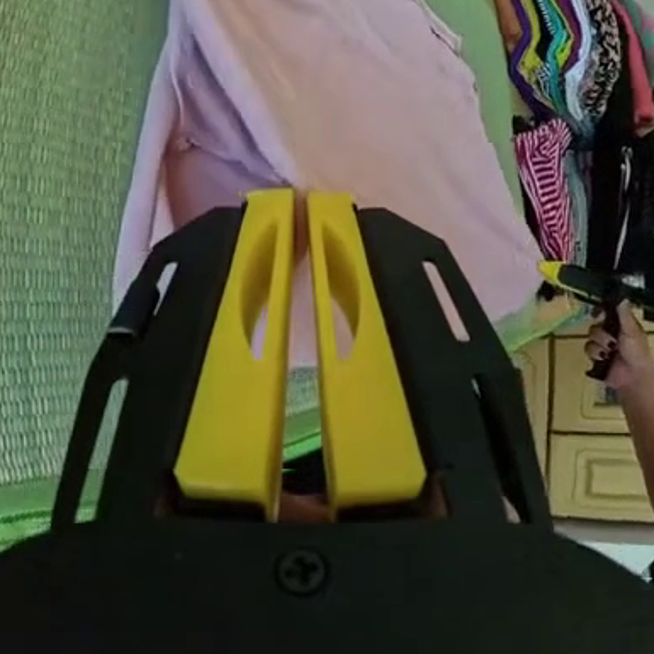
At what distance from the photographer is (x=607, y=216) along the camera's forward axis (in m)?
1.39

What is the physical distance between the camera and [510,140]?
3.282ft

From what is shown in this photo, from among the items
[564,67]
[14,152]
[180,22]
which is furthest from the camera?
[564,67]

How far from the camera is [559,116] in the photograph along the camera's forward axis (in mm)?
1213

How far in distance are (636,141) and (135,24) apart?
5.343 ft

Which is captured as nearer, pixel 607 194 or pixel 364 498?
pixel 364 498

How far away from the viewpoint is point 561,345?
1.97 m

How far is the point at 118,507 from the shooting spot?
0.06 metres

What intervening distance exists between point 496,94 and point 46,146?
3.222ft

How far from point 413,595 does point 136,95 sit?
315mm

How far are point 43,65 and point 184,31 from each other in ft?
0.32

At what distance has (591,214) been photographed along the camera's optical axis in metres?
1.41

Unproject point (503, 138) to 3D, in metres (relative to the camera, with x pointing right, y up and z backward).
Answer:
(0.394, 0.396, -0.957)

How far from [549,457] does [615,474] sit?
30.3cm

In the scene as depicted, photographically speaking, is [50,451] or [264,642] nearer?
[264,642]

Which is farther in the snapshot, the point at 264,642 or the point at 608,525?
the point at 608,525

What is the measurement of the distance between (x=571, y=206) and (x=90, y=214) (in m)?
1.38

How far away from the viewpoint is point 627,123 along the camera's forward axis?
1.31m

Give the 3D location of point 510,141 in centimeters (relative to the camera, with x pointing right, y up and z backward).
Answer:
(42.8, 40.5, -99.8)

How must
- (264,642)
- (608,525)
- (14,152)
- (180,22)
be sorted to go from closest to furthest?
(264,642) → (14,152) → (180,22) → (608,525)

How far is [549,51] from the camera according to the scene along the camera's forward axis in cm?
99.7

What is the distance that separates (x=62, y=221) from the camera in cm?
24.3

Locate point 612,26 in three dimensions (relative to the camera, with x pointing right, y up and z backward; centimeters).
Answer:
(74.5, 70.9, -92.7)
